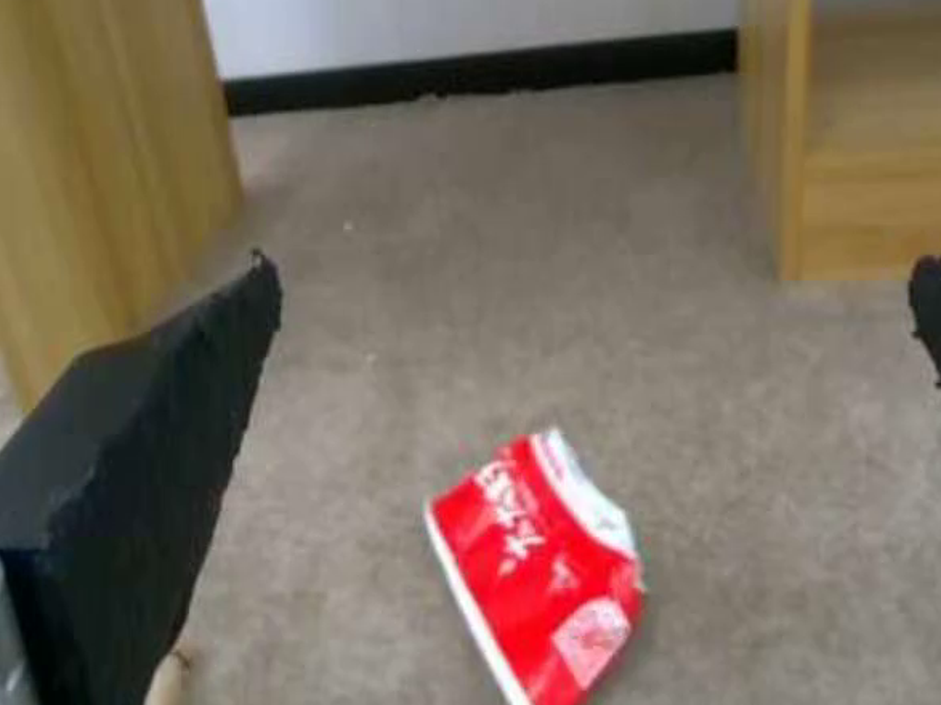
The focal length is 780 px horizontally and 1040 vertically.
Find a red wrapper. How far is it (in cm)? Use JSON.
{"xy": [537, 551], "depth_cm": 44.2}
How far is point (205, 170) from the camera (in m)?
0.91
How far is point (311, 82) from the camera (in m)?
1.18
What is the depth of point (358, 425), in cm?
60.8
